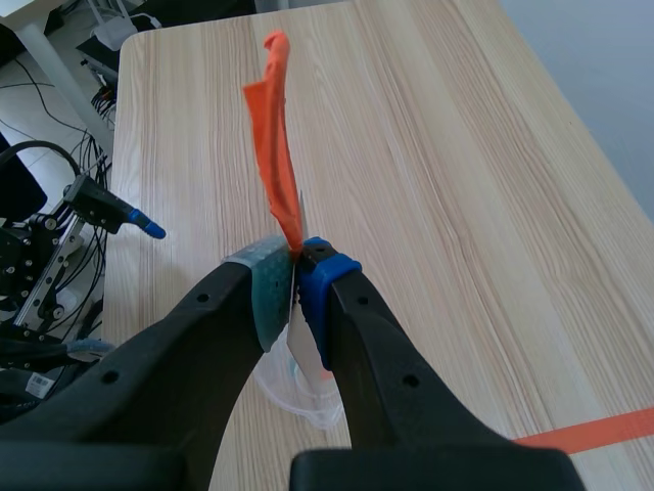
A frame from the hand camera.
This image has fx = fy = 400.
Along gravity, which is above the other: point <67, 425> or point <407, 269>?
point <67, 425>
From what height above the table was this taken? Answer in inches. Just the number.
15.4
